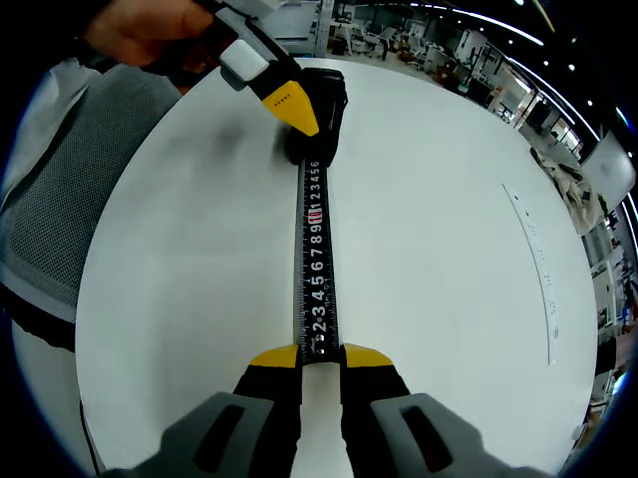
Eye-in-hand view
Q1. Tell me the distance from the viewpoint to the surface at <214, 267>.
A1. around 5.6 inches

Q2. Tell me the distance from the viewpoint to the surface at <414, 100>.
A2. around 12.9 inches

Q3. Tell me the distance from the viewpoint to the surface at <220, 315>.
A3. around 5.0 inches

Q4. Tell me the distance from the viewpoint to the black steel blade at <316, 250>.
A4. around 5.6 inches

